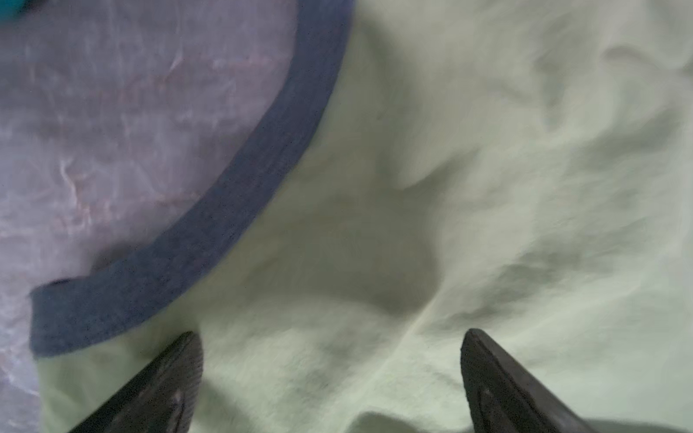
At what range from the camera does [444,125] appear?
101 millimetres

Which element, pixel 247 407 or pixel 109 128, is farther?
pixel 247 407

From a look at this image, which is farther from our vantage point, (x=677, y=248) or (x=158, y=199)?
(x=677, y=248)

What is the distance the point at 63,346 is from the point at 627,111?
0.208m

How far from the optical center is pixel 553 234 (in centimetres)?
11.3

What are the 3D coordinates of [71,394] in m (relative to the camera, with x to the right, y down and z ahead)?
(-0.091, 0.055, 0.097)

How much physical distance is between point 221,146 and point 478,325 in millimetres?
114

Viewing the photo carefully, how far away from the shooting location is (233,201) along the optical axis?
0.099m

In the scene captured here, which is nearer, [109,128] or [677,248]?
[109,128]

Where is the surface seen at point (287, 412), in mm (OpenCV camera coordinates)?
(-23, 68, 115)

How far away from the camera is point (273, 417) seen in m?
0.114

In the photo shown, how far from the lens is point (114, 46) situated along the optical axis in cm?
8.3

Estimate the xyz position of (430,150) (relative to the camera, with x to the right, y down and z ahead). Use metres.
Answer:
(0.029, -0.022, 0.103)

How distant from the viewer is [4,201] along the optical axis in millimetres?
86

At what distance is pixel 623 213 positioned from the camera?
113mm

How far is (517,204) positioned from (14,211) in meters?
0.168

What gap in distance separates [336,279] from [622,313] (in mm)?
113

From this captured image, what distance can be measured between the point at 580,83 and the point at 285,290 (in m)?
0.123

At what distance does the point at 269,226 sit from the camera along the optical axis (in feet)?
0.342

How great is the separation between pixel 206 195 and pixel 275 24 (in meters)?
0.058

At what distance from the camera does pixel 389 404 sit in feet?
0.419
